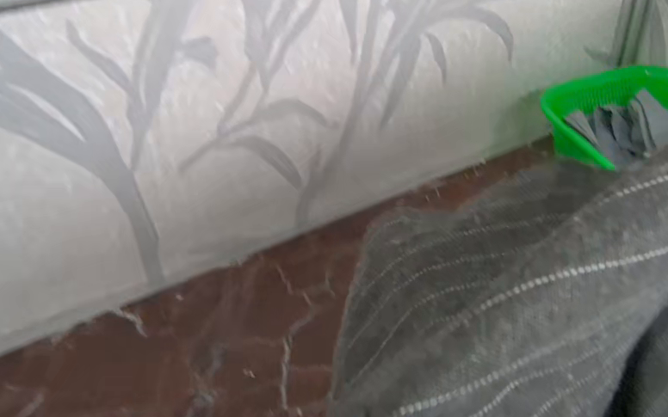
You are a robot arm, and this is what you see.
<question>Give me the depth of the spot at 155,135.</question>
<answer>688 millimeters from the camera.</answer>
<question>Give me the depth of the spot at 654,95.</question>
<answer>893 millimeters from the camera.</answer>
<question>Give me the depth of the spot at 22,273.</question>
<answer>719 millimeters from the camera.</answer>
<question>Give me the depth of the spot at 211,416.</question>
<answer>645 millimeters from the camera.</answer>
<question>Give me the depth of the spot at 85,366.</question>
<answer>698 millimeters from the camera.</answer>
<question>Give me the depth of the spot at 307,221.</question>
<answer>857 millimeters from the camera.</answer>
